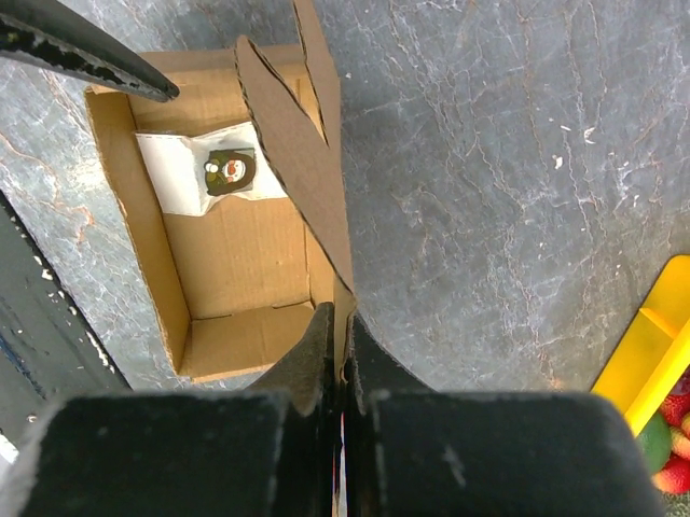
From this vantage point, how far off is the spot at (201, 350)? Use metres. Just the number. 0.277
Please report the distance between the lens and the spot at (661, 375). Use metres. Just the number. 0.324
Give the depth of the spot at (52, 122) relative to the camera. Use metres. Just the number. 0.235
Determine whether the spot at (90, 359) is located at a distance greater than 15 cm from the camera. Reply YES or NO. YES
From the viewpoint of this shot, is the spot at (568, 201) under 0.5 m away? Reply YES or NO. YES
